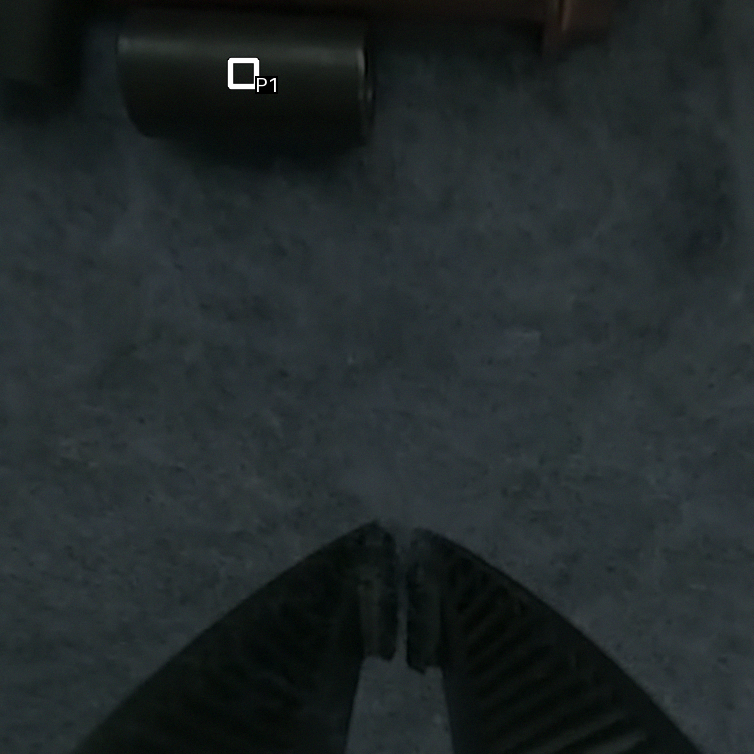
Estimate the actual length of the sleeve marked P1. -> Approx. 3.6 centimetres.
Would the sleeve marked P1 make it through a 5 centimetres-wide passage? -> Yes.
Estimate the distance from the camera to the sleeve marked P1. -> Approx. 11.8 centimetres.
